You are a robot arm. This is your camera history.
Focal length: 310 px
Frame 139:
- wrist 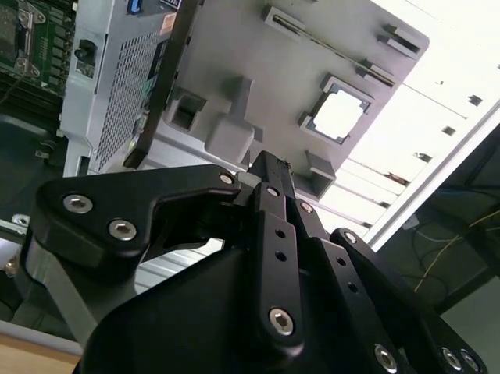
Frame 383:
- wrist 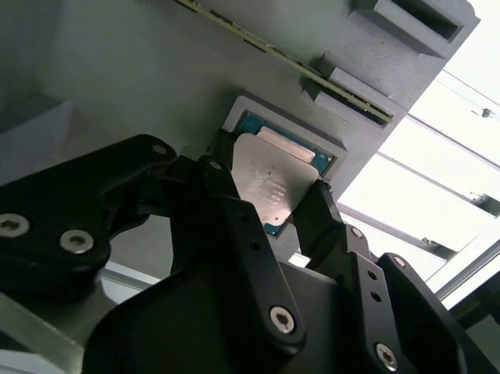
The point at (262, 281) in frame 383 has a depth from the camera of 0.068 metres.
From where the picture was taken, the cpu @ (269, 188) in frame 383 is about 0.147 metres away.
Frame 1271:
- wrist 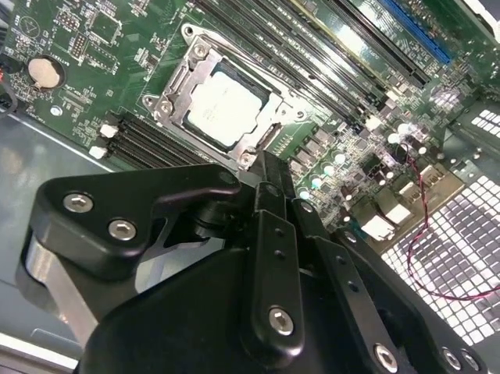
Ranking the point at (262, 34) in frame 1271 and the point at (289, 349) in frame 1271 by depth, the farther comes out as the point at (262, 34) in frame 1271.
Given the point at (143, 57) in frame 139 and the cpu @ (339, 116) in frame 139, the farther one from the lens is the cpu @ (339, 116) in frame 139.
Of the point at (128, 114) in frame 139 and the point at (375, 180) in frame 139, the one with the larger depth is the point at (375, 180) in frame 139.
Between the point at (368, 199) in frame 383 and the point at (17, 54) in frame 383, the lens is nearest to the point at (17, 54) in frame 383.
